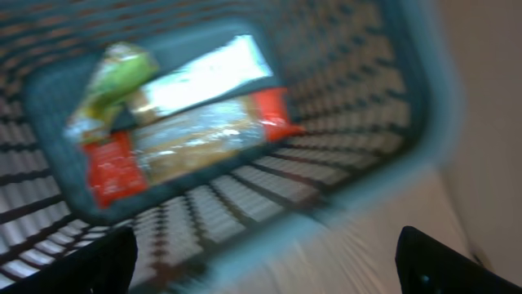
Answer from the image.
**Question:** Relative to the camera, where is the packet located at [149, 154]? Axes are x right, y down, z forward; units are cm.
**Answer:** [-15.3, 1.0, 35.9]

